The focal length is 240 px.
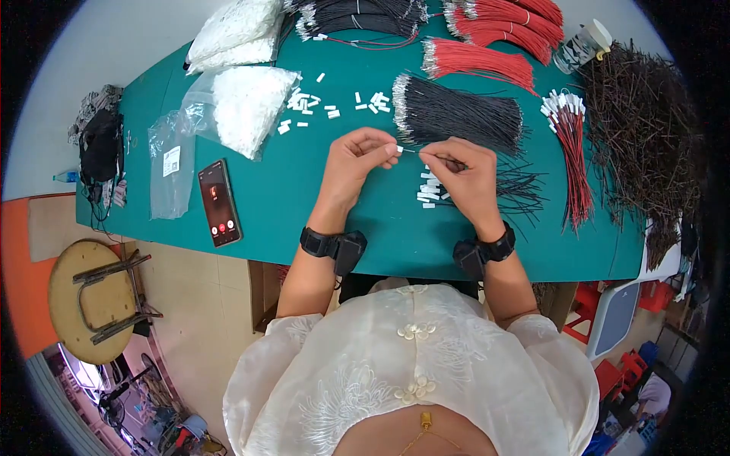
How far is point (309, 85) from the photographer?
0.353 metres

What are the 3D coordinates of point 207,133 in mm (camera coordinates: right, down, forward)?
(-294, -191, 352)

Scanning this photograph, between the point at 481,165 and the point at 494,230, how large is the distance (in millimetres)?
90

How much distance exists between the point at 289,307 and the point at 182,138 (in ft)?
1.489

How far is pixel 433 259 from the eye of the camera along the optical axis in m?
0.377

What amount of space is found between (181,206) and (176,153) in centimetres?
13.1

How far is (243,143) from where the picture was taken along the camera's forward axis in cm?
34.8

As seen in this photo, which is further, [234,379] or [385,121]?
[385,121]

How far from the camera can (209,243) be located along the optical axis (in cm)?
39.9

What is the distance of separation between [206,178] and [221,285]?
1106 millimetres

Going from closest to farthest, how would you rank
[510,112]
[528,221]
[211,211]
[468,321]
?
[468,321], [510,112], [528,221], [211,211]

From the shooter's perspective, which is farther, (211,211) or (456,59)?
(211,211)

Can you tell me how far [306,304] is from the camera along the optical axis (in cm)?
33.6

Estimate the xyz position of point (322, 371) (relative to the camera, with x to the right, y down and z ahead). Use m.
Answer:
(-0.041, 0.151, 0.219)

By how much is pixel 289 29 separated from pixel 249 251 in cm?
47.7

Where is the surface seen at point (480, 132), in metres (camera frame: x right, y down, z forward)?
(0.197, -0.163, 0.321)

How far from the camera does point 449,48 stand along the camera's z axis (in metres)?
0.292

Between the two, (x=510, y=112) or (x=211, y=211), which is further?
(x=211, y=211)

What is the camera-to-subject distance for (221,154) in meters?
0.385

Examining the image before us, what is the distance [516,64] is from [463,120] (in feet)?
0.646

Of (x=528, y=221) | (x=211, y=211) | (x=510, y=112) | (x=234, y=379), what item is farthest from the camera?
(x=211, y=211)

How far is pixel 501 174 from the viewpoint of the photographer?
1.089ft

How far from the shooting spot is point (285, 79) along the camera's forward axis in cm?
34.0
